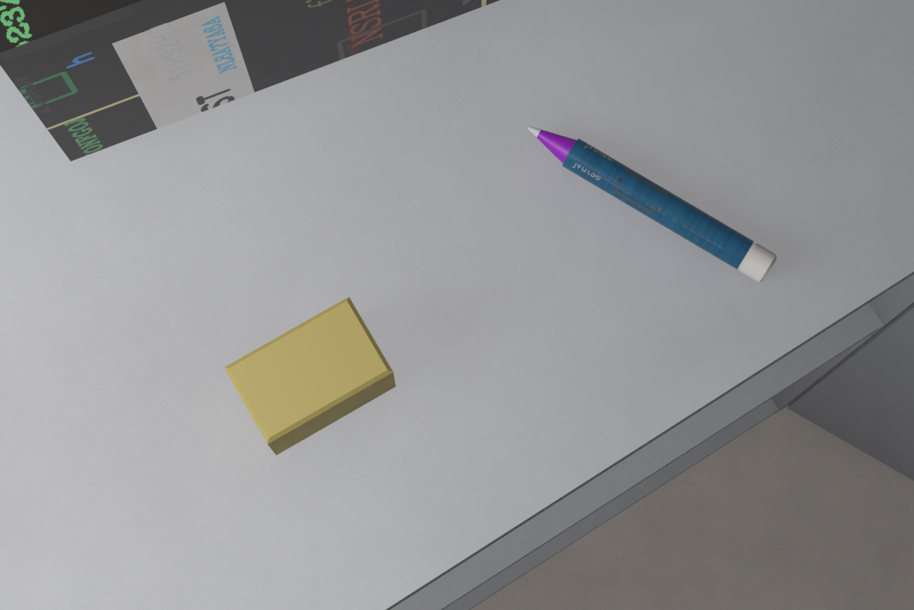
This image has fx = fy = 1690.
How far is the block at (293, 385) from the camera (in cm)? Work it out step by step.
True size ≈ 4.4 cm
Edges: (249, 411), (374, 340)
Size in pixels = sqrt((374 - 249)^2 + (411 - 340)^2) = 144 px
Depth = focal length * true size / size in pixels = 1690 * 4.4 / 144 = 51.6 cm
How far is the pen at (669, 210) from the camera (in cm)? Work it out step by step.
True size ≈ 9.3 cm
Edges: (528, 127), (770, 270)
Size in pixels = sqrt((770 - 528)^2 + (270 - 127)^2) = 281 px
Depth = focal length * true size / size in pixels = 1690 * 9.3 / 281 = 55.9 cm
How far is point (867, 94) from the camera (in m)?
0.57
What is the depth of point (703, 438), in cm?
81.7
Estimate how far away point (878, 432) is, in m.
1.04
